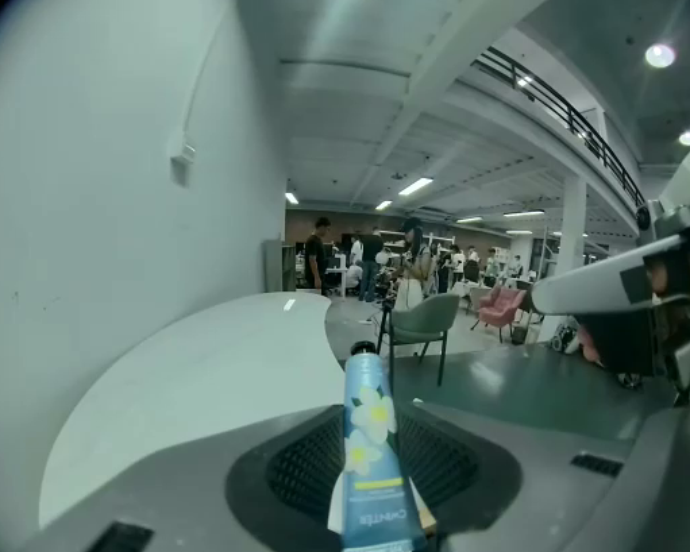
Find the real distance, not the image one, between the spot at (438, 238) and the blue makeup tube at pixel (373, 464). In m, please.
approx 5.32 m

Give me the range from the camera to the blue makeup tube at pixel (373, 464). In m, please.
It's roughly 0.08 m from the lens.

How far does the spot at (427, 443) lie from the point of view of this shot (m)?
Depth: 0.07 m.

